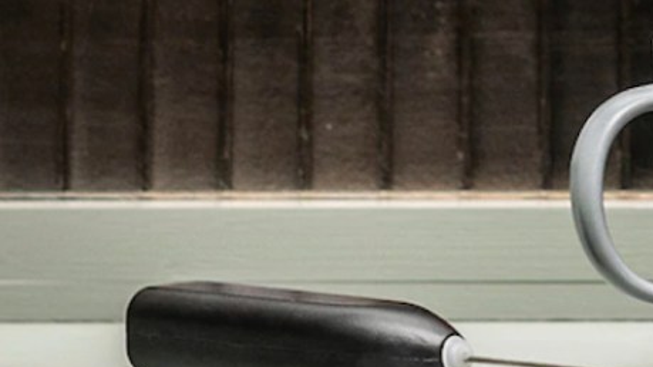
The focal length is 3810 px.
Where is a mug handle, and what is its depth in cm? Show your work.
Position in the image: (592, 188)
Opposite edges: (620, 93), (629, 293)
Span in the image = sqrt((629 - 620)**2 + (293 - 93)**2) = 200 px
True span ~ 5.1 cm
Distance from the camera = focal length * true span / span in the image = 3810 * 5.1 / 200 = 97.2 cm
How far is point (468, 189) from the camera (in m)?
1.116
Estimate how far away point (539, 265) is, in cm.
110.5
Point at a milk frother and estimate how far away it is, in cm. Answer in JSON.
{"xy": [349, 346], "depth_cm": 98.2}
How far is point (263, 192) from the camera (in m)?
1.116
